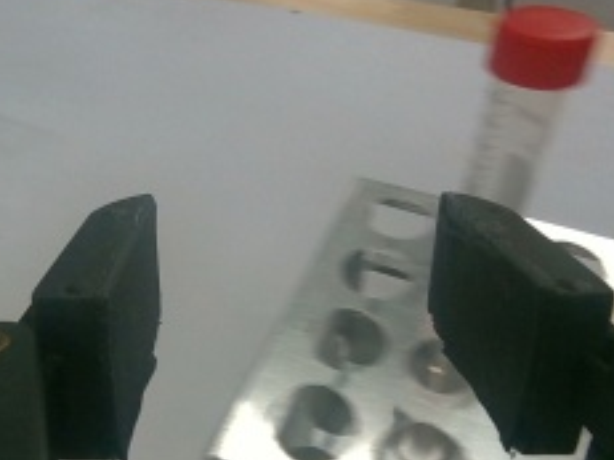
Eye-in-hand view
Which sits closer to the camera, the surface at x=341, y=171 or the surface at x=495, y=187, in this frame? The surface at x=495, y=187
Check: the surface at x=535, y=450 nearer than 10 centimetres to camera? Yep
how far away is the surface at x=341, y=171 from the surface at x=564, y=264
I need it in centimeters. 23 centimetres
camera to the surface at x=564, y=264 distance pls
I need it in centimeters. 8 centimetres
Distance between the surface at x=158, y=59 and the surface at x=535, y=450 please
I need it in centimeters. 37 centimetres
